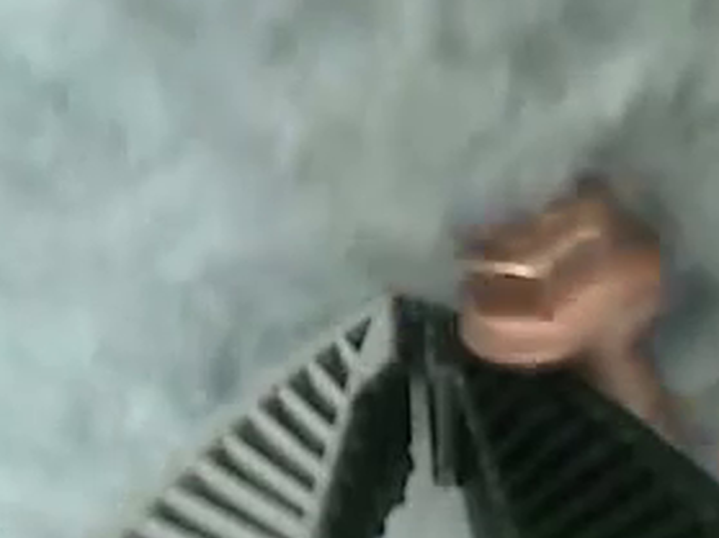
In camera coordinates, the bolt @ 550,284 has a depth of 4.2 inches.
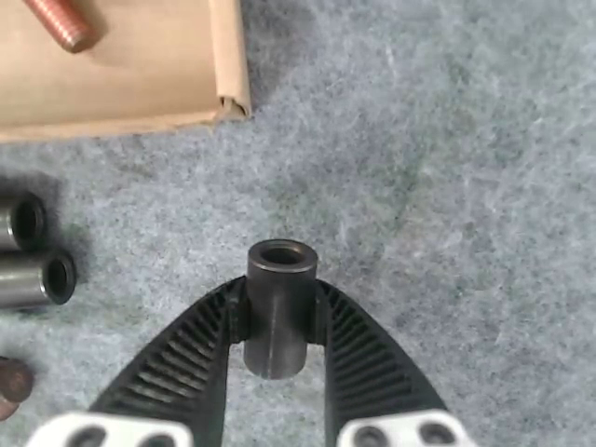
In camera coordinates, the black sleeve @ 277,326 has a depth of 4.6 inches.
